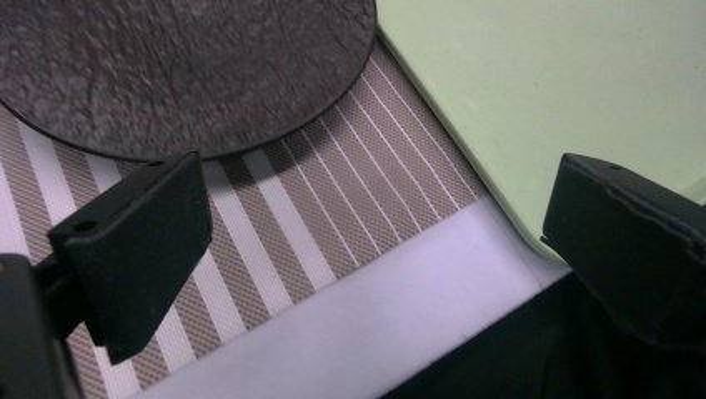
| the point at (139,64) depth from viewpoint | 192 mm |
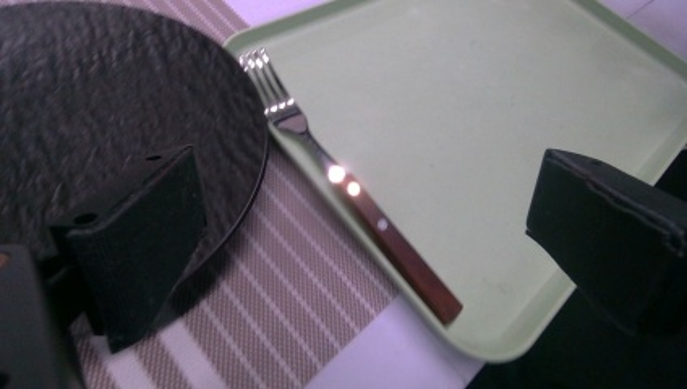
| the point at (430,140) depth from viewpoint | 243 mm |
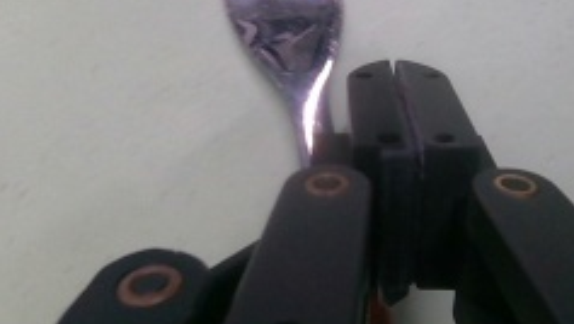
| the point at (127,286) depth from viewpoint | 65 mm |
